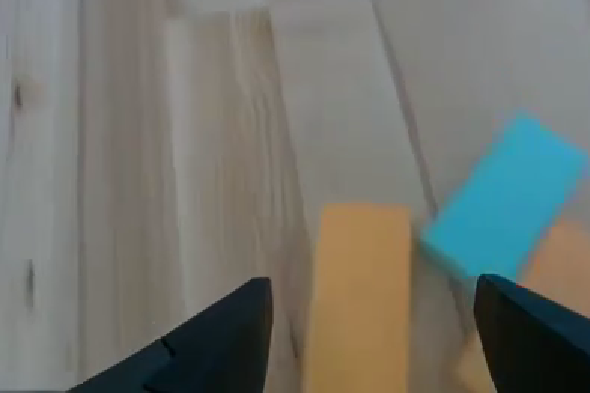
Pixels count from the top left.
### For a straight-on approach to the block at pixel x=358, y=329, what lateral and vertical repositioning does the gripper need first?
1. 0.1 centimetres to the left, then 2.5 centimetres up 2. 0.1 centimetres to the left, then 2.5 centimetres down
2. 0.1 centimetres to the left, then 2.5 centimetres down

### Moving forward 4 centimetres along where it's aimed, does the hand stay short of the block at pixel x=358, y=329?
1. No 2. Yes
1. No

